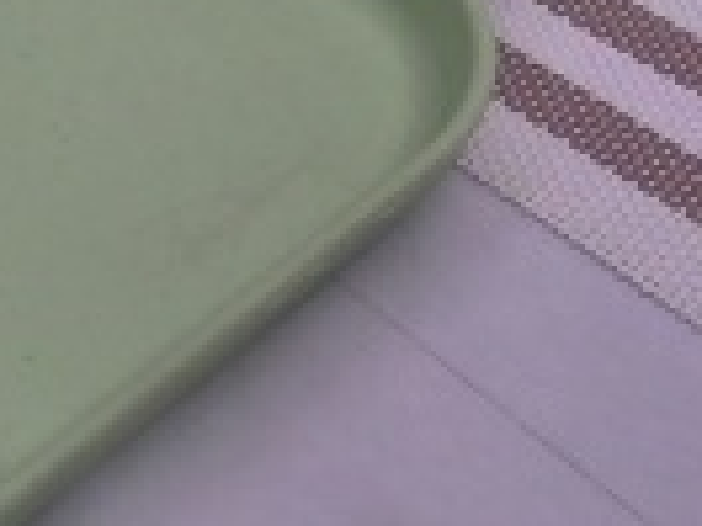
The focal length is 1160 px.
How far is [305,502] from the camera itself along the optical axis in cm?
14.5

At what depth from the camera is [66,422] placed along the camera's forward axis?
0.14m

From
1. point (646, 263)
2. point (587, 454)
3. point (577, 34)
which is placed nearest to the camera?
point (587, 454)

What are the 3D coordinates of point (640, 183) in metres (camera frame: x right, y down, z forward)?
(0.043, -0.012, 0.185)

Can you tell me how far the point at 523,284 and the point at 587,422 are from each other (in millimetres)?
23

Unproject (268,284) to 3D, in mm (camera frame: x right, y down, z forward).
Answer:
(-11, 3, 148)

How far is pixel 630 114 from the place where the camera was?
0.638ft

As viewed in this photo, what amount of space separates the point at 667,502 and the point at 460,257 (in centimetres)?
4.4

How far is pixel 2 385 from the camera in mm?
146

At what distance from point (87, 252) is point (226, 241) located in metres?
0.02

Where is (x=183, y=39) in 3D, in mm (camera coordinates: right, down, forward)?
(-28, -37, 191)

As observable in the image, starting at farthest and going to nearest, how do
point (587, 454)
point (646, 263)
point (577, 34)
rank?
point (577, 34) > point (646, 263) > point (587, 454)

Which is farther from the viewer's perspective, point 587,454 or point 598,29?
point 598,29

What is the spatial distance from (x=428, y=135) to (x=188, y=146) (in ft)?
0.12

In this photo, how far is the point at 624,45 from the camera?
20.4cm

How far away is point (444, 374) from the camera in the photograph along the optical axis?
16.0cm

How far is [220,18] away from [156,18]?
0.035ft

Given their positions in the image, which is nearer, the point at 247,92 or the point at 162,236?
the point at 162,236

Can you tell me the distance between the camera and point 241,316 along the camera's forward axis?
0.14 m

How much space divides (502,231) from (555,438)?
0.04 metres

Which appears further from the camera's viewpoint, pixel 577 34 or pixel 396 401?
pixel 577 34

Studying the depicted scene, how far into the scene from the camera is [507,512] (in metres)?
0.15

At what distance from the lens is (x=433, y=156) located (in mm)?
165
